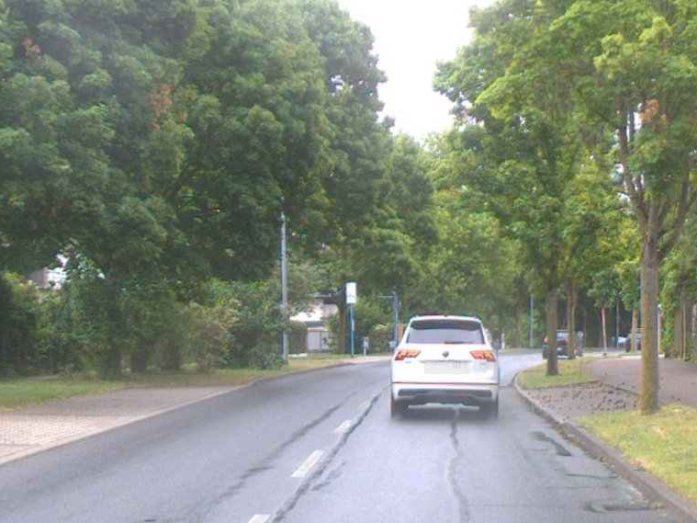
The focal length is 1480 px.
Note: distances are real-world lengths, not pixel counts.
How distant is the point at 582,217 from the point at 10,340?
1603cm

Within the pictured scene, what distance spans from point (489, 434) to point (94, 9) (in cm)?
1028

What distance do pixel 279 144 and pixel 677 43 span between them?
51.9 ft

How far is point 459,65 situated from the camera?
42359 millimetres

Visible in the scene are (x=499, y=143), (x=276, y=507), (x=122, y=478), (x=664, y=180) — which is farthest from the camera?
(x=499, y=143)

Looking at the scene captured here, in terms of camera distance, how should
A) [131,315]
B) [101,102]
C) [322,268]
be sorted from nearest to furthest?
1. [101,102]
2. [131,315]
3. [322,268]

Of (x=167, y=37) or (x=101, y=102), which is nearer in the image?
(x=101, y=102)

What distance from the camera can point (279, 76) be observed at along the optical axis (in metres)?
36.2

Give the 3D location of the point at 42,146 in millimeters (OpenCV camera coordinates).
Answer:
(-4913, -1757, 24453)

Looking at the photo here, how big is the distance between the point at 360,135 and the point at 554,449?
36.3m

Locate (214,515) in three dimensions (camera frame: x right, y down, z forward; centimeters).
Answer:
(-109, 196, 1213)

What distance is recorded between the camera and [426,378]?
931 inches

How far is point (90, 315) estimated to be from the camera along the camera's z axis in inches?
1406

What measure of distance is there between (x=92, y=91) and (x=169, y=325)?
1171 cm

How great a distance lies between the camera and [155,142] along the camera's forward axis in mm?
26931

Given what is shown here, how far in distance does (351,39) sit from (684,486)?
41.6 metres

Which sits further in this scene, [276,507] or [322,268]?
[322,268]

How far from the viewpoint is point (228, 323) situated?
139 ft

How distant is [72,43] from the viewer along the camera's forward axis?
25030 mm

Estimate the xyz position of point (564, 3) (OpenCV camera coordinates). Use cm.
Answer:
(305, -348, 2089)

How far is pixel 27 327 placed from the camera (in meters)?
43.0

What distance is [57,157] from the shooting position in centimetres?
2434

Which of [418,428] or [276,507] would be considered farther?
[418,428]
